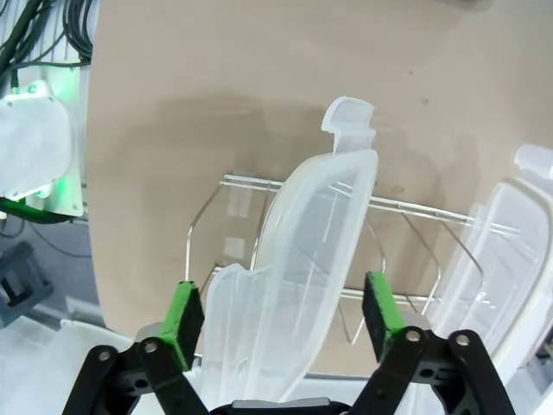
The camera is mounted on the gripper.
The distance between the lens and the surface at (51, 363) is 116 cm.
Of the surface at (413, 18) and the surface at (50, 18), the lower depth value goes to the surface at (413, 18).
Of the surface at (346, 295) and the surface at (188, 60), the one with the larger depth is the surface at (346, 295).
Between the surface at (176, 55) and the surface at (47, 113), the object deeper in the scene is the surface at (47, 113).
